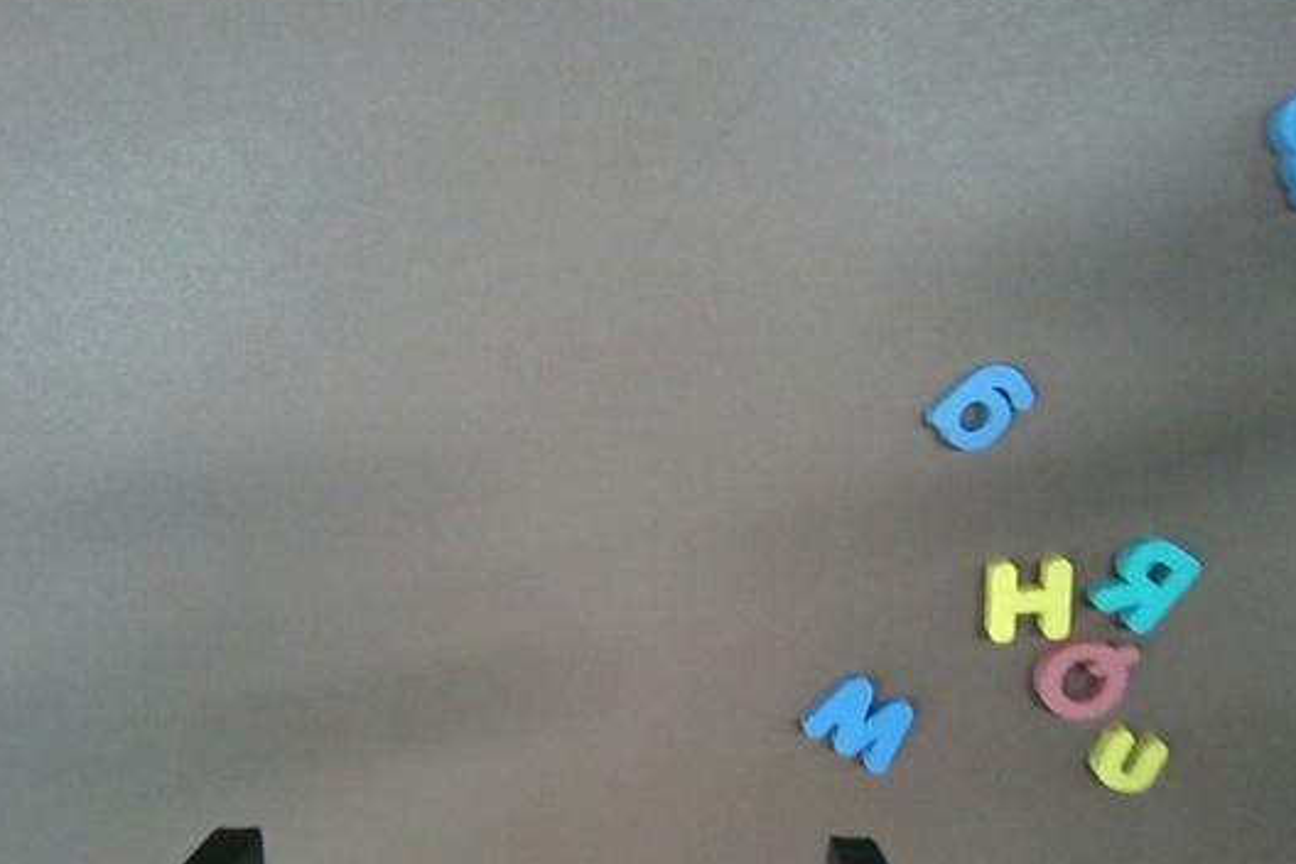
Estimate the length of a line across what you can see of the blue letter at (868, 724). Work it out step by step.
Real size: about 3.6 cm
Endpoints: (822, 698), (899, 742)
Size in the image = sqrt((899 - 822)^2 + (742 - 698)^2) = 89 px
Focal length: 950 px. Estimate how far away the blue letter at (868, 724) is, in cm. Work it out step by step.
Distance from the camera = focal length * real size / size in the image = 950 * 3.6 / 89 = 38.4 cm
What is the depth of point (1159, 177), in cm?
31.9
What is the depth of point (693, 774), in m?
0.39
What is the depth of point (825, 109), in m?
0.32
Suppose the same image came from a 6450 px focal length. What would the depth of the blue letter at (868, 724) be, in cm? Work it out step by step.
Distance from the camera = focal length * real size / size in the image = 6450 * 3.6 / 89 = 260.9 cm
